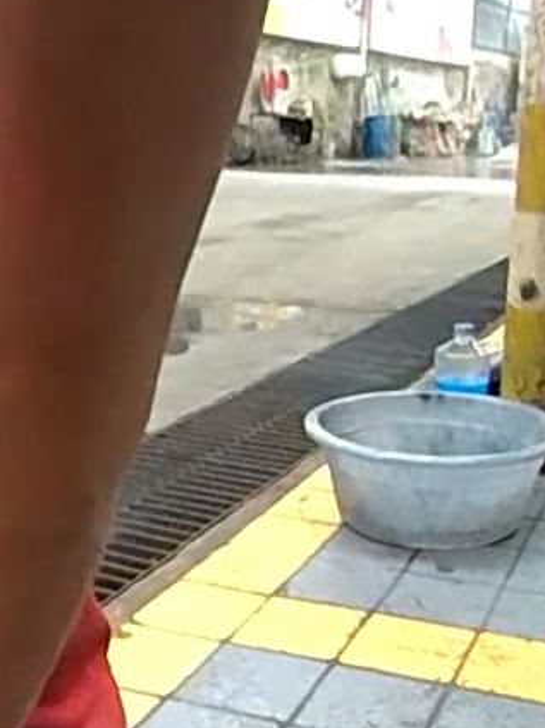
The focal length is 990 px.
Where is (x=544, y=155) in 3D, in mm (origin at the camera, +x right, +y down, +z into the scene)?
(514, -384, 1917)

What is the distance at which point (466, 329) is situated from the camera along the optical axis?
2.098 metres

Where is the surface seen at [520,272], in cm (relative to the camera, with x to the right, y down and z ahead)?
(45.9, -16.3, 185.2)

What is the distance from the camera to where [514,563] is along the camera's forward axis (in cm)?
154.8

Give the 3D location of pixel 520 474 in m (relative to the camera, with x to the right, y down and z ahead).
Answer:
(0.398, 0.177, 1.564)

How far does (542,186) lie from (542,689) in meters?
1.038

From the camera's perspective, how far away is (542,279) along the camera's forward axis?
1.817 meters

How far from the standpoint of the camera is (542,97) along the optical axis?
1892mm

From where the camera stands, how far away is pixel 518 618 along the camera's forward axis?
1398mm

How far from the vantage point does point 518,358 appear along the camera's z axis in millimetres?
1964

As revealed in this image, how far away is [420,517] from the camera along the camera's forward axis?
1.590m

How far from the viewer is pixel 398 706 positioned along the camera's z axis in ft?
3.695

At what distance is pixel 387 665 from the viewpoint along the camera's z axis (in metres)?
1.256

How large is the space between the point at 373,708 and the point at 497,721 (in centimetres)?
14.3
